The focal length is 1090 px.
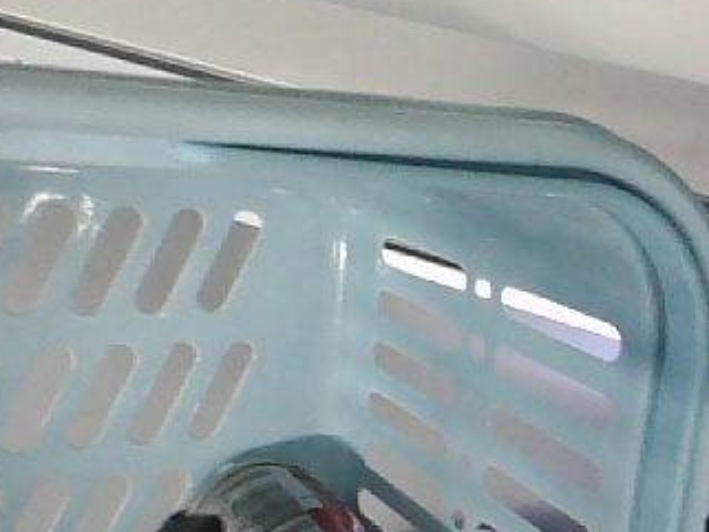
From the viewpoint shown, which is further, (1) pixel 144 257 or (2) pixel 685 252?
(1) pixel 144 257

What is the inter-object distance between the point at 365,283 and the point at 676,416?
0.152m

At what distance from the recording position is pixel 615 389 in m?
0.216

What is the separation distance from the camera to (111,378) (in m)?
0.318

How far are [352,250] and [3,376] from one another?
0.105m

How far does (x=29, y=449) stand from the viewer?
315 mm

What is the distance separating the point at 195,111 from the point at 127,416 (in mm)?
185

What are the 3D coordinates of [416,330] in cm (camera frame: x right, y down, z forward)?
(1.8, 1.9, 31.3)

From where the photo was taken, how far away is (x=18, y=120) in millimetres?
157

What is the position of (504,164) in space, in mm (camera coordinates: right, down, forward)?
(24, -16, 170)

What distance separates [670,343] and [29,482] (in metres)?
0.202

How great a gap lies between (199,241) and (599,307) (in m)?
0.132

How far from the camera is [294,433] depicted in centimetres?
36.0

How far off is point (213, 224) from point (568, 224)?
0.432ft

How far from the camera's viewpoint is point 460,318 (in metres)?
0.288

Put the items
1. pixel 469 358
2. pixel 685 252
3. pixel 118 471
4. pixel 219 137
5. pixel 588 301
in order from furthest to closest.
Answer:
pixel 118 471 → pixel 469 358 → pixel 588 301 → pixel 685 252 → pixel 219 137

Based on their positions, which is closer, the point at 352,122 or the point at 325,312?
the point at 352,122

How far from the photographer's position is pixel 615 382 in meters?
0.215

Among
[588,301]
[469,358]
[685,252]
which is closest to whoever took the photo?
[685,252]

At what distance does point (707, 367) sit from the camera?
7.47 inches

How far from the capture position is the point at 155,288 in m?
0.310

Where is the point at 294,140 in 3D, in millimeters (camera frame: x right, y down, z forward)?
(-9, -19, 164)

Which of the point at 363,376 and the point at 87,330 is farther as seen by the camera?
the point at 363,376
